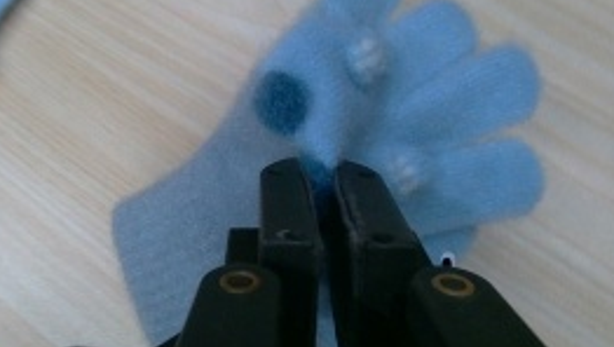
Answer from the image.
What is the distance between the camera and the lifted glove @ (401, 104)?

Depth: 10.3 centimetres.

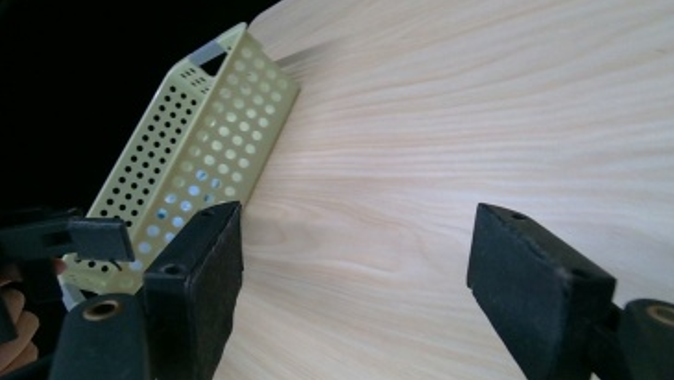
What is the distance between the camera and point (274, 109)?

Depth: 39.2 centimetres.

